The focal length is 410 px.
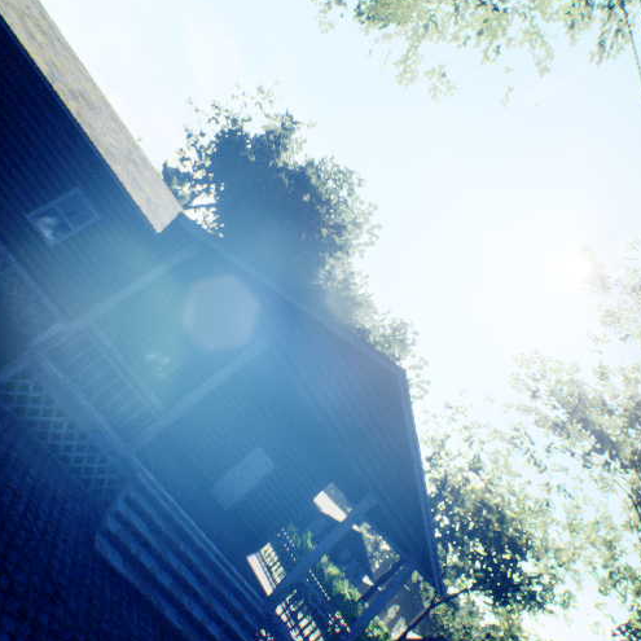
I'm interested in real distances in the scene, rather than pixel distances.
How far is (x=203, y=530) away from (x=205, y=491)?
396 cm

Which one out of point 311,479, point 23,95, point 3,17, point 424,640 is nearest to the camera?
point 3,17

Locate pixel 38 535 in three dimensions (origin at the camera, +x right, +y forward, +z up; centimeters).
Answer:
(-385, 554, -291)

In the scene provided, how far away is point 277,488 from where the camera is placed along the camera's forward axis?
15032 millimetres

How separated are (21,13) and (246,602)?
16496 mm

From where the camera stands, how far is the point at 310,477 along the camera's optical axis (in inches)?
614

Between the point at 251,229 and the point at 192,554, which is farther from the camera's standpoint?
the point at 251,229

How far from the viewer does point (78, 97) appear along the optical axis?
37.5 feet

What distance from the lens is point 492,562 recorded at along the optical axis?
45.3 meters

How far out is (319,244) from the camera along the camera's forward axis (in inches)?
1833

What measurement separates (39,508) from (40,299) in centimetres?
726

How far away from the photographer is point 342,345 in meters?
9.87

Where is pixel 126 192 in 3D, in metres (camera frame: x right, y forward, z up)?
(-5.28, 10.77, 3.49)

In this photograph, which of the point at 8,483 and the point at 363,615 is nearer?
the point at 8,483

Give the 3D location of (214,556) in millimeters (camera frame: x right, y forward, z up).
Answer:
(-2263, 8809, -4927)

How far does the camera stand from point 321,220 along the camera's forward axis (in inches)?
1612

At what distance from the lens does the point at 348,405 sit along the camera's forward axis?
10.1 meters

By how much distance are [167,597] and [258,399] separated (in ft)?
22.6

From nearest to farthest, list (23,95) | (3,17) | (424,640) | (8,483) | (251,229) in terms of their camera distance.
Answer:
(8,483) → (3,17) → (23,95) → (424,640) → (251,229)

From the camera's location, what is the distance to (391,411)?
421 inches

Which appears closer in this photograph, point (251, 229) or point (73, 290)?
point (73, 290)

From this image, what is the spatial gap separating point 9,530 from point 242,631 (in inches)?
221

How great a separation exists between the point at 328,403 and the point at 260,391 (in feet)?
16.7
